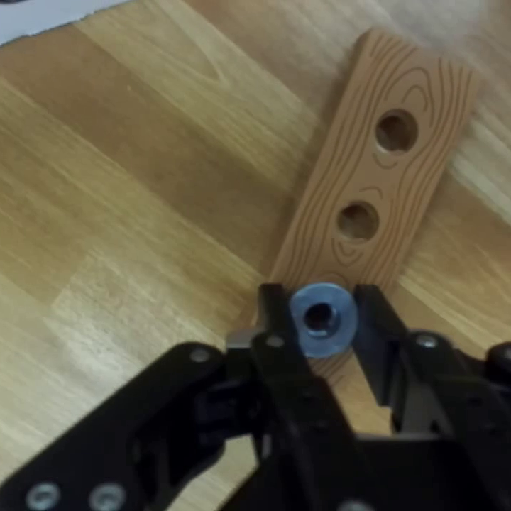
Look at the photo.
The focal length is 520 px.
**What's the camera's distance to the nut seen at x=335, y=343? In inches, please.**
Roughly 6.7 in

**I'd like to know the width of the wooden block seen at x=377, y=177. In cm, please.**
Roughly 4.0 cm

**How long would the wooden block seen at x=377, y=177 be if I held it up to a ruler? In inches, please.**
Roughly 3.1 in

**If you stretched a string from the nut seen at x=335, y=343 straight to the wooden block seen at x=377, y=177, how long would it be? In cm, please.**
Roughly 5.6 cm

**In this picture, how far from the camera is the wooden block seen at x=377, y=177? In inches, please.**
Roughly 6.7 in

